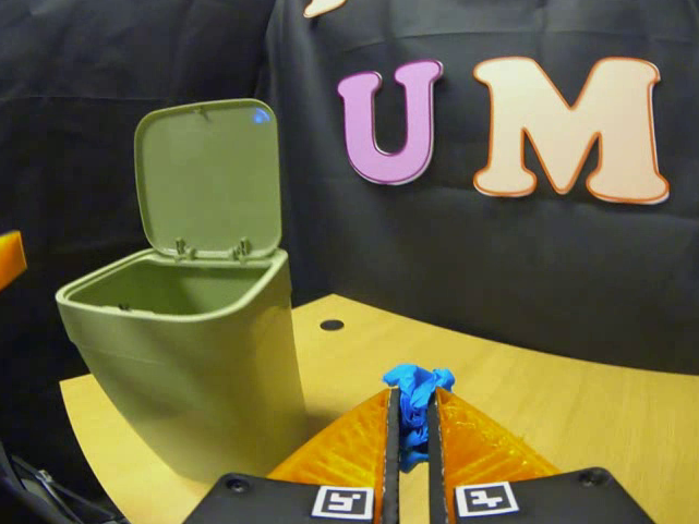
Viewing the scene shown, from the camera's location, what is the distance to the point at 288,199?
1040mm

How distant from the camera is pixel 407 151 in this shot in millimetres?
731

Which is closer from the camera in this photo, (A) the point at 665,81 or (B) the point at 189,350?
(B) the point at 189,350

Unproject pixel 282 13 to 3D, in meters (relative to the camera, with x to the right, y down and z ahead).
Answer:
(-0.269, -0.946, 0.928)

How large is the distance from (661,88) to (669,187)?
0.657 feet

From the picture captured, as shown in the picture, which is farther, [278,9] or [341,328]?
[278,9]

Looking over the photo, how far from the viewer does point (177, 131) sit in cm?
31.2

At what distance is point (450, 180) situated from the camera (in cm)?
67.8

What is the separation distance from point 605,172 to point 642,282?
0.739 ft

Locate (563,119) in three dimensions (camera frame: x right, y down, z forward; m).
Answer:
(0.361, -0.288, 0.498)

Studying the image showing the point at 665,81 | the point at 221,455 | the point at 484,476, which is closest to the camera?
the point at 484,476

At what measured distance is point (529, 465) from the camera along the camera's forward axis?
7.4 centimetres

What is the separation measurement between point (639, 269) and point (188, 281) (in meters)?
0.678

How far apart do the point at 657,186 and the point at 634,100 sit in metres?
0.173

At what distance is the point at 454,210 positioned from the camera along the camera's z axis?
687 millimetres

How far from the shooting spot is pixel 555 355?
56.5cm

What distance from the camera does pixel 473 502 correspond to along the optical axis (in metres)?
0.058

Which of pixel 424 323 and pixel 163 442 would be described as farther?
pixel 424 323

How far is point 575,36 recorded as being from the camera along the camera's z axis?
0.434 metres

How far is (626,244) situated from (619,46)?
16.31 inches

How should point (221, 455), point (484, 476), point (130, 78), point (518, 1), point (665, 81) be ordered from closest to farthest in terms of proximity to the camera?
point (484, 476), point (221, 455), point (665, 81), point (518, 1), point (130, 78)

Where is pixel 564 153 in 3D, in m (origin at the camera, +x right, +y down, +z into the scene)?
(0.363, -0.218, 0.512)

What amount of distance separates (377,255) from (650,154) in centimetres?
63.3
